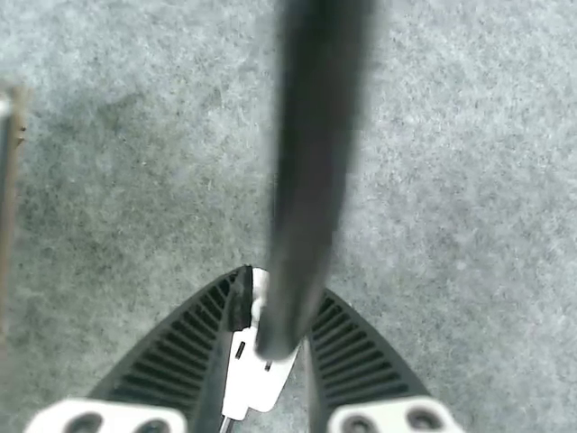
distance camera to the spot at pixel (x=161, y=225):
0.176 m
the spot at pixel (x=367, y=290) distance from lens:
0.187 m
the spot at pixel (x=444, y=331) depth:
0.191 m
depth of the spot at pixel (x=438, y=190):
0.199 m
